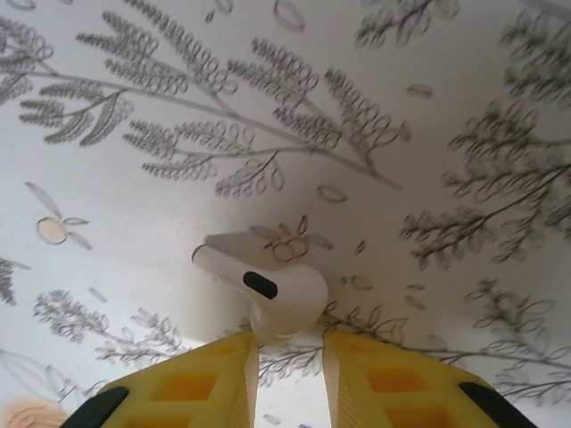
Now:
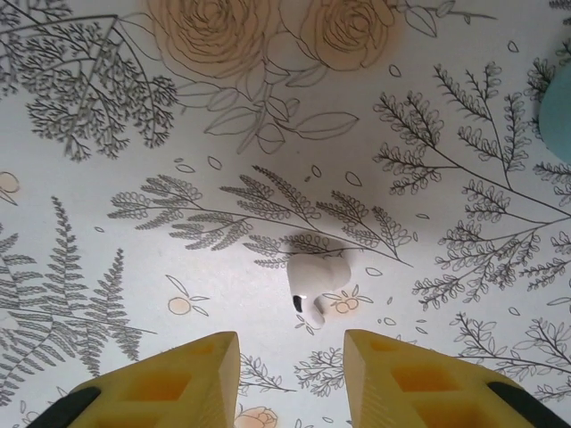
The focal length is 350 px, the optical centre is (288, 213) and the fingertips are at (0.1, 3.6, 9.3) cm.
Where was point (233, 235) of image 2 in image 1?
[107, 121]
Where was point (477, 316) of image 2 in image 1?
[519, 289]
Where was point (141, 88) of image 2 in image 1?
out of view
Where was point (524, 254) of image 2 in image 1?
out of view
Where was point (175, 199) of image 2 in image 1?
[16, 57]
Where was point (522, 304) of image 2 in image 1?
out of view
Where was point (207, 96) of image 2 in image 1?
out of view
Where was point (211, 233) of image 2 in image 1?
[75, 116]
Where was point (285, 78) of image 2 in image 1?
out of view
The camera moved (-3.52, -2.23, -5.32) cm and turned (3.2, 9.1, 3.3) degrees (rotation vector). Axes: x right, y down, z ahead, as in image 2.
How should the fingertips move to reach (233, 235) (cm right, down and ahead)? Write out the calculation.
In image 1: (107, 121)
Lens distortion: small
Corrected for the turn = (107, 121) rotated by (-3.2, -9.1, -3.3) degrees = (27, 146)
Parallax in x = 27 - 233 = -206 px
Pixels from centre = 27 - 288 = -261 px
Depth = (focal length * move right - pixels from centre * move ahead) / parallax = (350 * (-3.52) - (-261) * (-5.32)) / (-206) = (-1232 - 1388.52) / (-206) = -2620.52 / (-206) = 12.7 cm
Right of the camera = (x - centre x) * depth / focal length = (233 - 288) * 12.7 / 350 = -2.0 cm
Down from the camera = (y - centre y) * depth / focal length = (235 - 213) * 12.7 / 350 = 0.8 cm
Offset = (right, down, depth) - fingertips = (-2.0, 0.8, 12.7) - (0.1, 3.6, 9.3) = (-2.1, -2.8, 3.4) cm
Between the fingers? no
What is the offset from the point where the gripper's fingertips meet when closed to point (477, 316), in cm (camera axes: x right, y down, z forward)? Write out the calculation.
In image 1: (519, 289)
Lens distortion: small
Corrected for the turn = (519, 289) rotated by (-3.2, -9.1, -3.3) degrees = (452, 291)
Parallax in x = 452 - 477 = -25 px
Pixels from centre = 452 - 288 = 164 px
Depth = (focal length * move right - pixels from centre * move ahead) / parallax = (350 * (-3.52) - 164 * (-5.32)) / (-25) = (-1232 - (-872.48)) / (-25) = -359.52 / (-25) = 14.4 cm
Right of the camera: about 8.0 cm
Down from the camera: about 4.3 cm
Offset = (right, down, depth) - fingertips = (8.0, 4.3, 14.4) - (0.1, 3.6, 9.3) = (7.9, 0.7, 5.1) cm
Between the fingers? no
